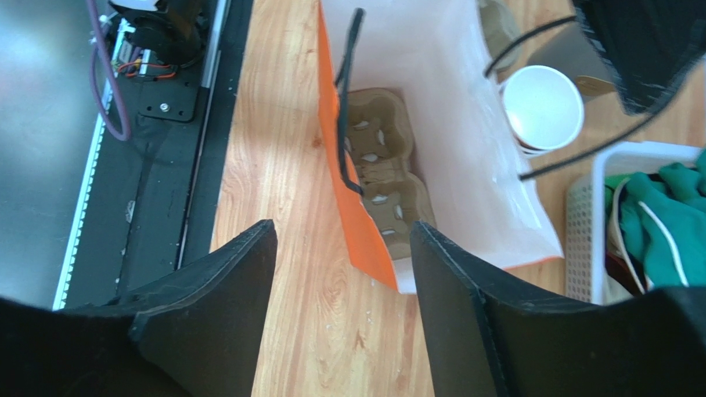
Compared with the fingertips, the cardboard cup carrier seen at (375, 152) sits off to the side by four centimetres right.
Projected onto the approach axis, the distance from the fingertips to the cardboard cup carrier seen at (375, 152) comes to twenty-eight centimetres.
